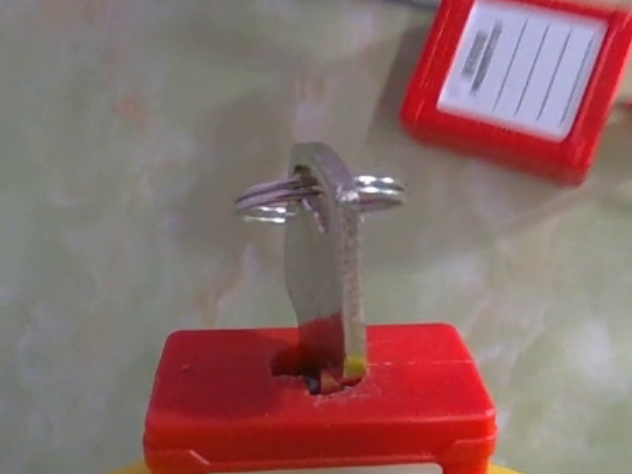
Question: How far does the camera sit from point x=576, y=400 (centimetres)? Roughly is fine.
Answer: 15 cm.

Question: Has point x=178, y=290 got more than 10 cm of space between it and the camera? Reply YES or NO.
Answer: YES.

Question: how far away is point x=548, y=247 from the camera in this shot
Answer in centimetres. Roughly is fine.
Answer: 16 cm.

Question: How far is point x=576, y=400 located from point x=548, y=247 (centimetres)? Roughly is fine.
Answer: 4 cm.

